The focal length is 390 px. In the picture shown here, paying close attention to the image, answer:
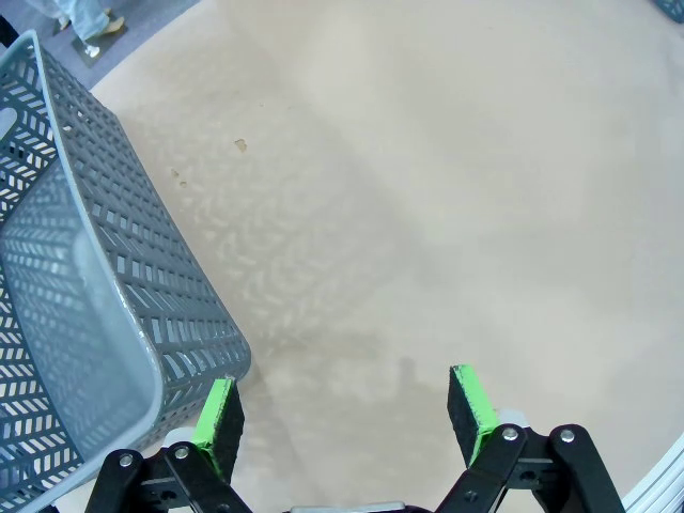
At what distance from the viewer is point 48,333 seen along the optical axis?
10.84 inches

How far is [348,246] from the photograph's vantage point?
0.845ft

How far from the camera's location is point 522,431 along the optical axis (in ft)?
0.302

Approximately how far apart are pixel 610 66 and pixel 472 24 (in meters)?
0.133

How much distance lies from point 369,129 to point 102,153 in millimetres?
188

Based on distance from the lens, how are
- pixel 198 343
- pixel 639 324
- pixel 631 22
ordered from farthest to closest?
pixel 631 22
pixel 639 324
pixel 198 343

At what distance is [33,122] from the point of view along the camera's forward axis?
0.833 feet

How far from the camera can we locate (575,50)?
26.0 centimetres

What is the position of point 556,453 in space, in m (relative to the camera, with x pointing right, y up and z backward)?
(0.056, -0.051, -0.080)

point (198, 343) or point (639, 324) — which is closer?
point (198, 343)

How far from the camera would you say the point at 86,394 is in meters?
0.261

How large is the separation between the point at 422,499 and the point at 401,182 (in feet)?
0.721

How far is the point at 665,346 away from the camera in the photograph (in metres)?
0.215

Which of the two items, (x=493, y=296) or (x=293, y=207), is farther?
(x=293, y=207)

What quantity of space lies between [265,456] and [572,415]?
0.216 meters

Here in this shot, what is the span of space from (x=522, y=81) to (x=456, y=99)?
0.198 ft

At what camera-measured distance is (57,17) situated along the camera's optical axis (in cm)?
152.4

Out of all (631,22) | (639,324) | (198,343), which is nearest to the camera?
(198,343)

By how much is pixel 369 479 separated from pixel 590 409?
162 millimetres

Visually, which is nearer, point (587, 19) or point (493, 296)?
point (493, 296)

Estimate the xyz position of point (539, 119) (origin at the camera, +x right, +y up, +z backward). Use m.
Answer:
(0.150, 0.106, -0.255)

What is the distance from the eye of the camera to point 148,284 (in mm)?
173

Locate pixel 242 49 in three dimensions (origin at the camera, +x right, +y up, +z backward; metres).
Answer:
(-0.087, 0.183, -0.298)
